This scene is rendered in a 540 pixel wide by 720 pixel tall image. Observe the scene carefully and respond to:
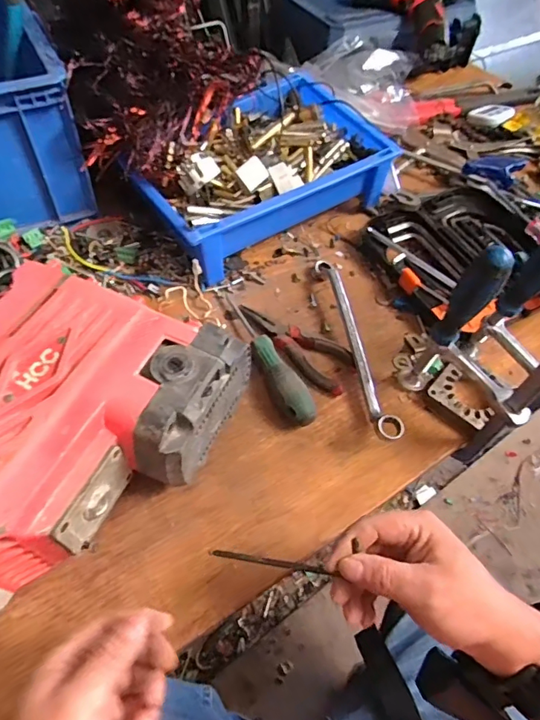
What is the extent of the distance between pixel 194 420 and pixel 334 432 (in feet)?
0.570

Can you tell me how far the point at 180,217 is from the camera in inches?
21.16

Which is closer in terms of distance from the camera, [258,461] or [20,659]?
[20,659]

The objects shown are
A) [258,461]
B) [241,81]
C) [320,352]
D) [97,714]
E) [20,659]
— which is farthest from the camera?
[241,81]

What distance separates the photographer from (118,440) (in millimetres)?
372

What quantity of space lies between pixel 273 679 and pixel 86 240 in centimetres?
87.9

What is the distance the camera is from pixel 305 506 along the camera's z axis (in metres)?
0.444

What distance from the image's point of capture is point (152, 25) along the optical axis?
52.6 cm

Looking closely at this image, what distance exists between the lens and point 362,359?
0.520 metres

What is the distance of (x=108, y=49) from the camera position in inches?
20.70

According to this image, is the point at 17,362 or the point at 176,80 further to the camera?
the point at 176,80

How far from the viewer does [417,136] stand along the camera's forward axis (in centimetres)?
76.4

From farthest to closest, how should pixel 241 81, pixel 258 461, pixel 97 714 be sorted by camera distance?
pixel 241 81, pixel 258 461, pixel 97 714

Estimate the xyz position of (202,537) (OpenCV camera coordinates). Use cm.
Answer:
(-5.9, 15.5, 41.9)

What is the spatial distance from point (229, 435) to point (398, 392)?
0.191 m

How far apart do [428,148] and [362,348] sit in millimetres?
415

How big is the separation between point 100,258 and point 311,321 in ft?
0.899

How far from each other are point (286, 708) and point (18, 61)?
1118 millimetres

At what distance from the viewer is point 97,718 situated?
26.1cm

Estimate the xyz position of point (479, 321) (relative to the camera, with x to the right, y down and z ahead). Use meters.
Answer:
(0.230, -0.042, 0.529)

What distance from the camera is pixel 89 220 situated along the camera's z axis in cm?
64.3

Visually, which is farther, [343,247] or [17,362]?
[343,247]

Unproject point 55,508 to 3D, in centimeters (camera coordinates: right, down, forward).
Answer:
(-15.0, 10.4, 33.7)
